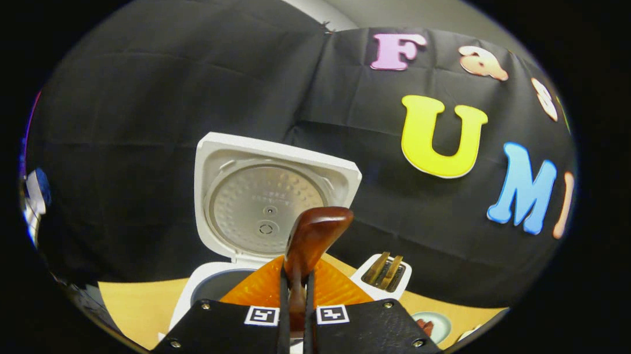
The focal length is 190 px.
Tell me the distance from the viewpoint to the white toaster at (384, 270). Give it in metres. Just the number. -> 0.340
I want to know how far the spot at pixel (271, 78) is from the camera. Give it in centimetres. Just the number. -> 84.2
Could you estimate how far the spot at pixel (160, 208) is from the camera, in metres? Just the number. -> 0.657
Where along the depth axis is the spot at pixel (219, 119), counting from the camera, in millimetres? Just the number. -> 742
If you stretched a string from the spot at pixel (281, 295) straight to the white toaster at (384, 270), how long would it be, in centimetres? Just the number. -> 34.6
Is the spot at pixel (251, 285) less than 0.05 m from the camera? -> No
